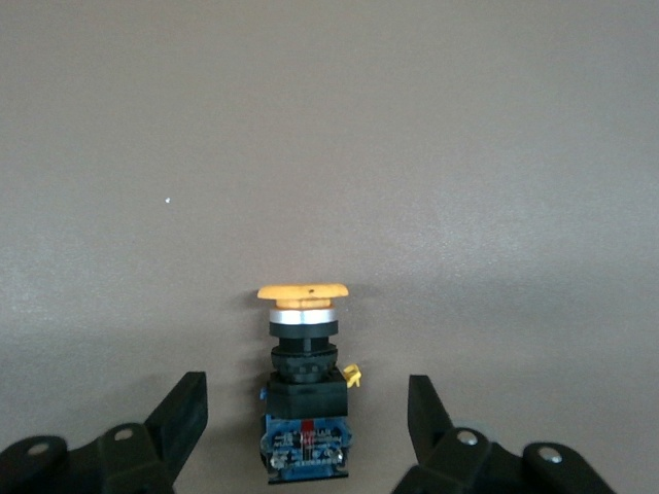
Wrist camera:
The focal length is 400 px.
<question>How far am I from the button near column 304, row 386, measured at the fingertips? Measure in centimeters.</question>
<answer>1.0</answer>
